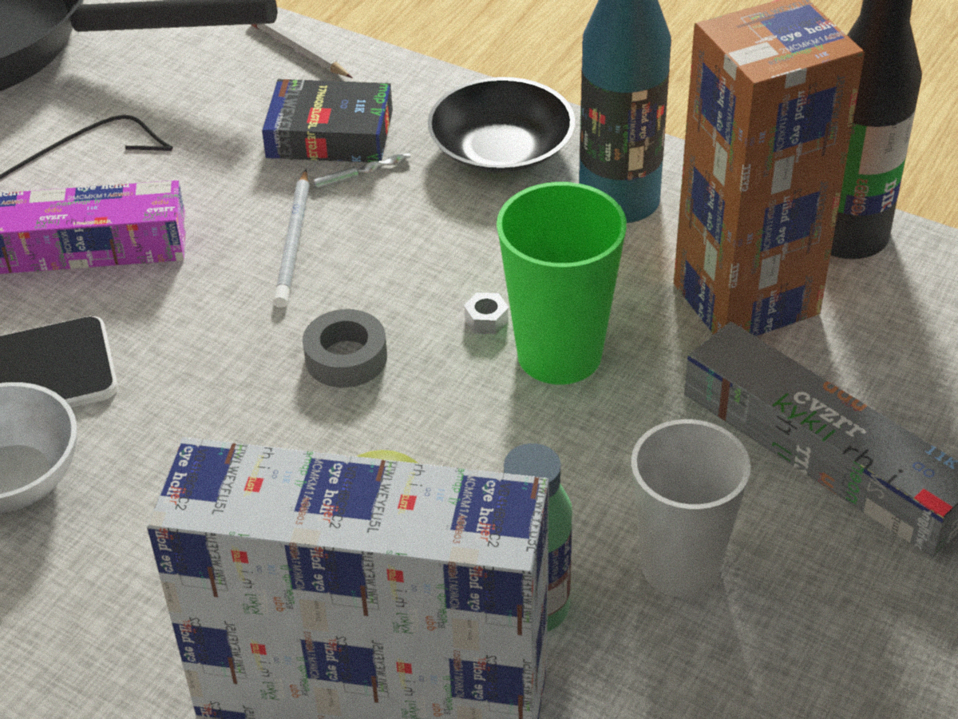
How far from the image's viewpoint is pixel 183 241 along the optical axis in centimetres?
118.0

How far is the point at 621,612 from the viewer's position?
95.5cm

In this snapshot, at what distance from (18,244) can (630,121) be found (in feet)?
1.413

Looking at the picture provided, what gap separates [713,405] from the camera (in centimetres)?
105.7

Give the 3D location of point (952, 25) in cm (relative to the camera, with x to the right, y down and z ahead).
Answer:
(80.4, -56.7, 282.7)

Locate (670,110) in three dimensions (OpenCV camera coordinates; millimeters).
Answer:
(309, -401, 2679)

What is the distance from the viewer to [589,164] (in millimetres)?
1171

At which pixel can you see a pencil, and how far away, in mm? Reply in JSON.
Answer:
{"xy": [302, 49], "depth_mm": 1343}

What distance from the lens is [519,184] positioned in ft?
4.031

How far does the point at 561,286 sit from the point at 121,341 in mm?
314

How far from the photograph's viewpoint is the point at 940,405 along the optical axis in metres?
1.063

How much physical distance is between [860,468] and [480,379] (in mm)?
253

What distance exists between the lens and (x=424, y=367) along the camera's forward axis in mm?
1098

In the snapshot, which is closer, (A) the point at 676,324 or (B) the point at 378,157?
(A) the point at 676,324

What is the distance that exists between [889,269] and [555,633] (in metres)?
0.387

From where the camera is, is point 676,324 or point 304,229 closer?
point 676,324

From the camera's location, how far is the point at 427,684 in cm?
85.2
